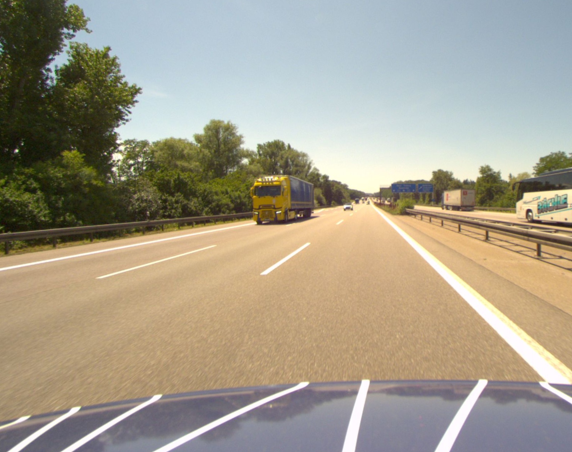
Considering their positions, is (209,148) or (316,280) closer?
(316,280)

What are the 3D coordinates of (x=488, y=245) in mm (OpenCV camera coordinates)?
(7185, 728, 11057)

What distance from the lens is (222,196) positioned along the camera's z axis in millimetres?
41102

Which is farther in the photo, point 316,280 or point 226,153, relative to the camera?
point 226,153

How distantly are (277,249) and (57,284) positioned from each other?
6.20 metres

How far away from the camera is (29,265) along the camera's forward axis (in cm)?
1323

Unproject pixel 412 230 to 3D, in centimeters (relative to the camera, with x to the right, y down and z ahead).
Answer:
(683, 30, 1746)

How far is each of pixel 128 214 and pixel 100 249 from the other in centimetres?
981

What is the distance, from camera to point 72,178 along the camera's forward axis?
73.6 ft

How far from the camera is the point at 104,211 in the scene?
78.2 ft

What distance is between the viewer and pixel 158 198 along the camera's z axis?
95.0 ft

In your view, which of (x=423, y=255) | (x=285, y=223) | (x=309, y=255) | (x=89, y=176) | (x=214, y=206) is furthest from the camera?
(x=214, y=206)

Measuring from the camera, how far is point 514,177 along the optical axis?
6282 cm

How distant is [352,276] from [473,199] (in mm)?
54188

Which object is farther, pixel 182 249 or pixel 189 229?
pixel 189 229

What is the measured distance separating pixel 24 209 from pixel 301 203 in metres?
20.8

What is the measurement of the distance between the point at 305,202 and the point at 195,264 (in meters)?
27.5

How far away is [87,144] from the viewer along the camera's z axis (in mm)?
26094

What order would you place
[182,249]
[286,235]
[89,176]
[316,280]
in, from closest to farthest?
[316,280] → [182,249] → [286,235] → [89,176]

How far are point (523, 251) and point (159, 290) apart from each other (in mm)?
9825

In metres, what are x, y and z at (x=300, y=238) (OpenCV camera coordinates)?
(0.88, 0.60, 16.69)

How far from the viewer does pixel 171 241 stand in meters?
18.7

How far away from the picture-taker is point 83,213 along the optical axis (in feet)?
73.9
